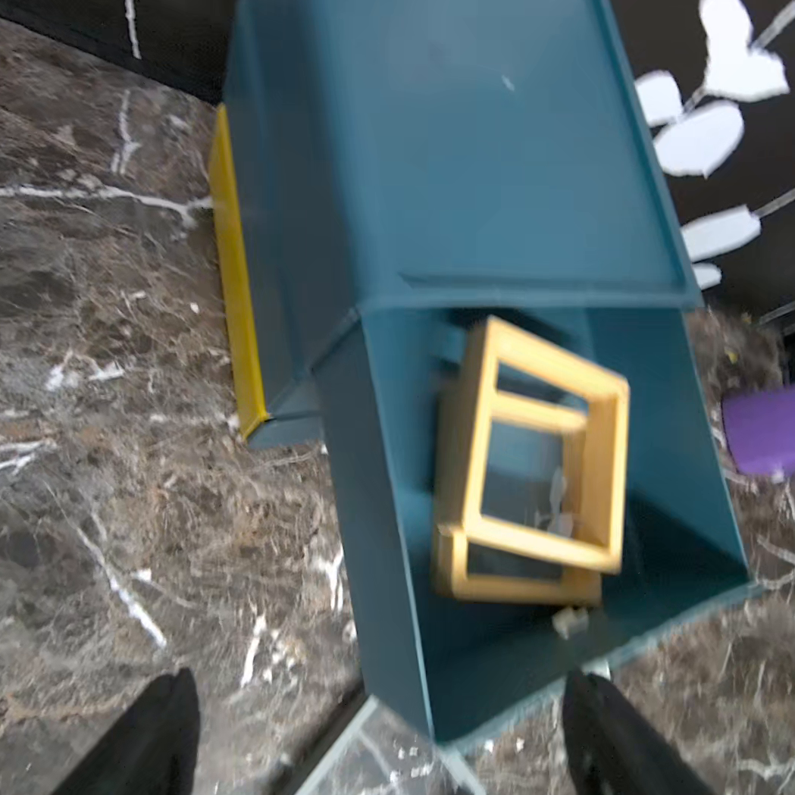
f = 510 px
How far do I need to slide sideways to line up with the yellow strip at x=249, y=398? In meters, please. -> It's 0.087 m to the left.
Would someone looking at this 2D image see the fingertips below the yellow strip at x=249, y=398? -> Yes.
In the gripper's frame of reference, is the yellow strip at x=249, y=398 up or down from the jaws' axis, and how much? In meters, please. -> It's 0.048 m down.
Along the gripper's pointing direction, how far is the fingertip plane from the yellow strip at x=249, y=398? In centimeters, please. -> About 22.1 cm.
